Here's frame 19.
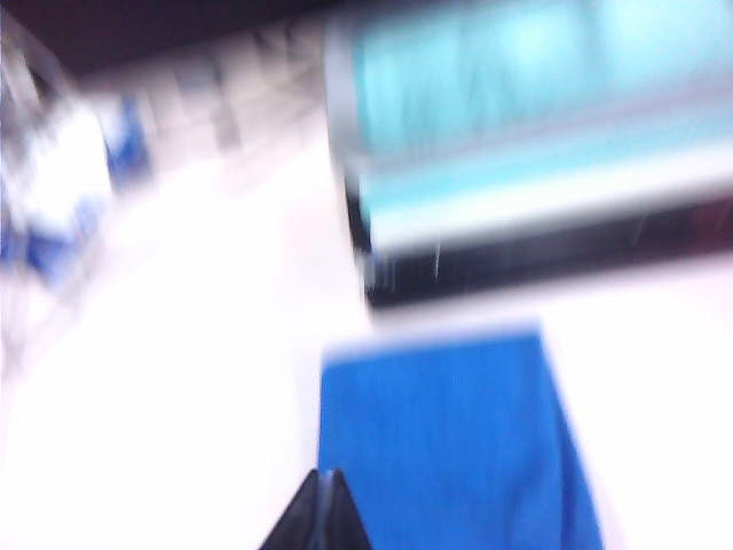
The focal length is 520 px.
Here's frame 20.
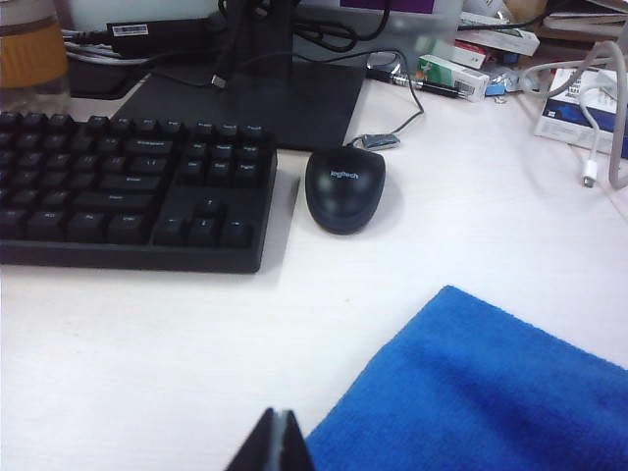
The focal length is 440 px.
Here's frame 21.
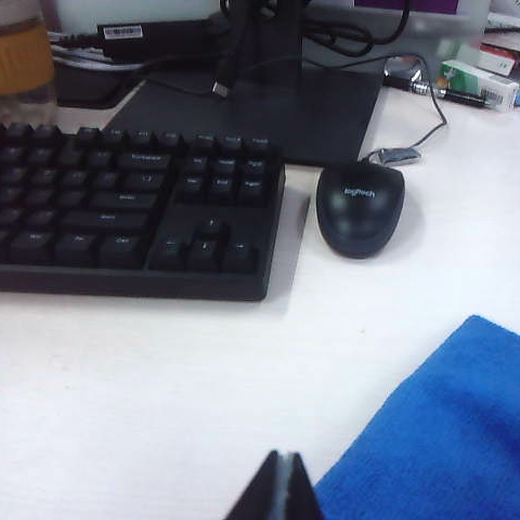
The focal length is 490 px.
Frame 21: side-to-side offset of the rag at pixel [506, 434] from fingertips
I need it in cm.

right: 7.9 centimetres

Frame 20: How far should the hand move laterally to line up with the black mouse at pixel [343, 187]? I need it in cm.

right: 2.2 centimetres

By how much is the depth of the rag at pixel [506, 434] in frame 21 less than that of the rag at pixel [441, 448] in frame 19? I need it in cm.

14.4 centimetres

